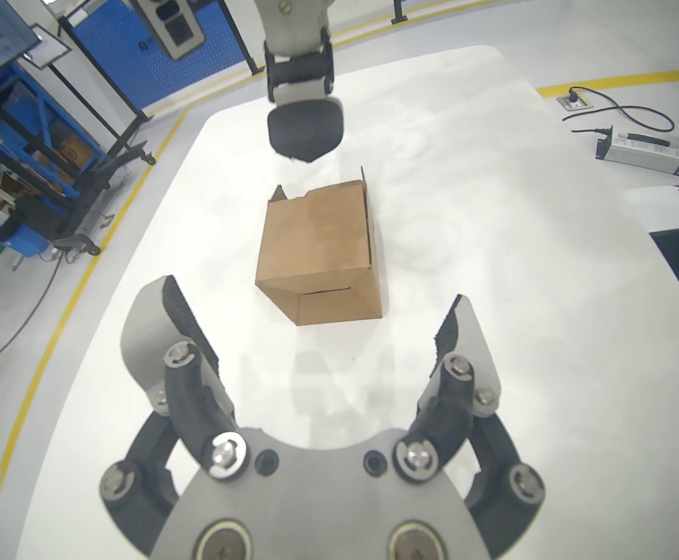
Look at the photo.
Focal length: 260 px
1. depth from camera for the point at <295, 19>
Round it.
16cm.
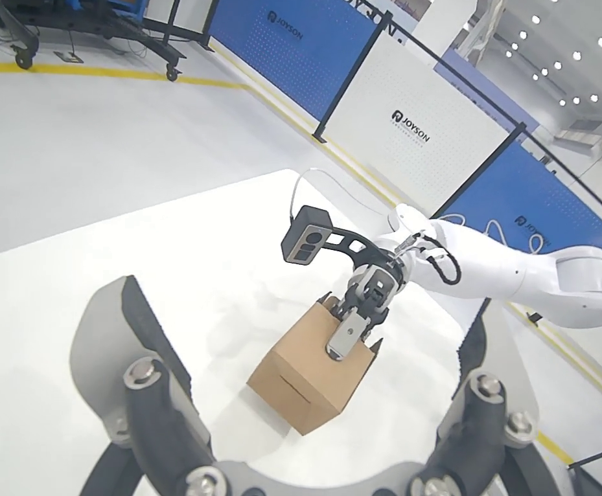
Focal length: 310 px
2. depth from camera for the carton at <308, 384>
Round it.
26cm.
